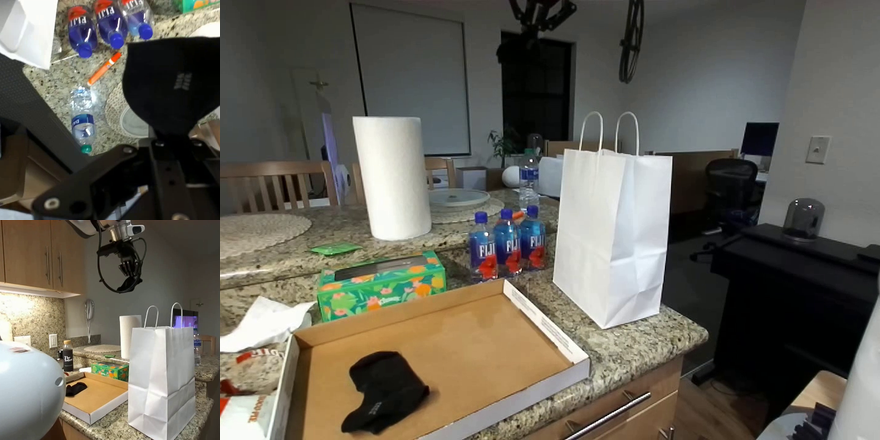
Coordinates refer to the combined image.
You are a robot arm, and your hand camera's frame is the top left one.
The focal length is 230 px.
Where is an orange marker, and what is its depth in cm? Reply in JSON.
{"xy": [104, 69], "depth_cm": 59.6}
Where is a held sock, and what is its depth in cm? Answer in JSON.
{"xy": [187, 82], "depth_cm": 11.4}
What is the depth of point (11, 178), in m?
1.672
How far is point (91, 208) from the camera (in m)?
0.086
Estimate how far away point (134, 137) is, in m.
0.829
